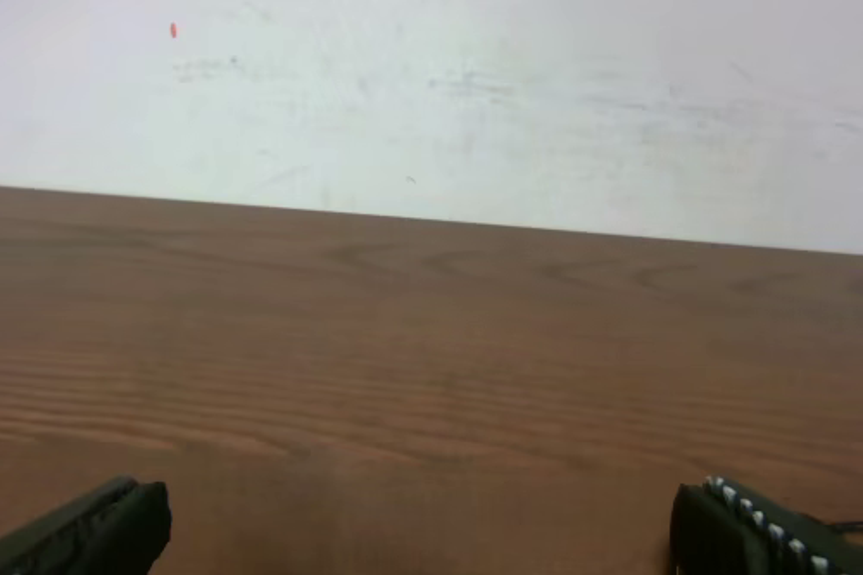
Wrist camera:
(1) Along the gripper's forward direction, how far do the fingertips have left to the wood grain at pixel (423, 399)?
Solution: 0.23 meters
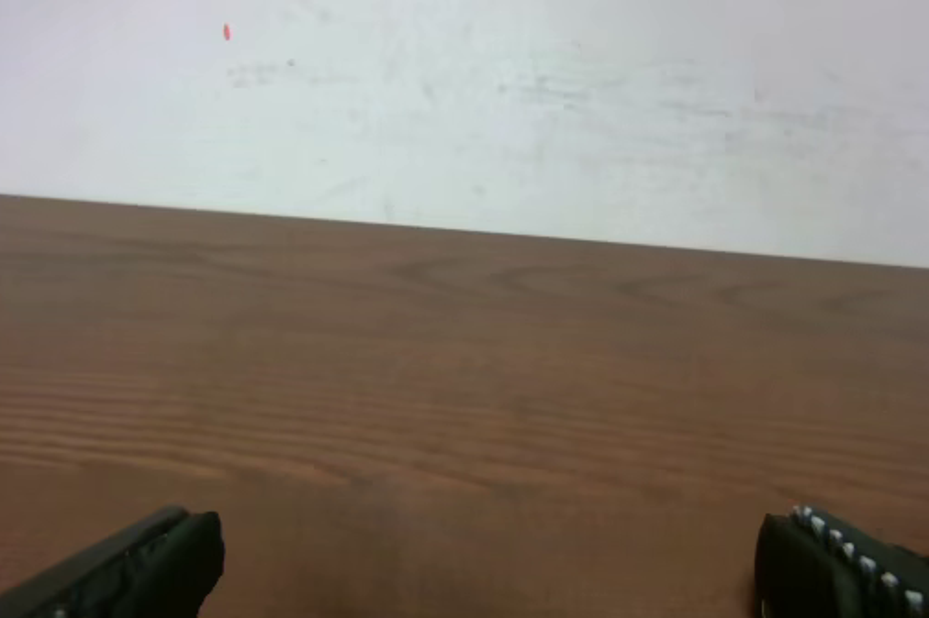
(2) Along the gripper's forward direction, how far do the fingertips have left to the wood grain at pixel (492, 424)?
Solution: 0.23 meters
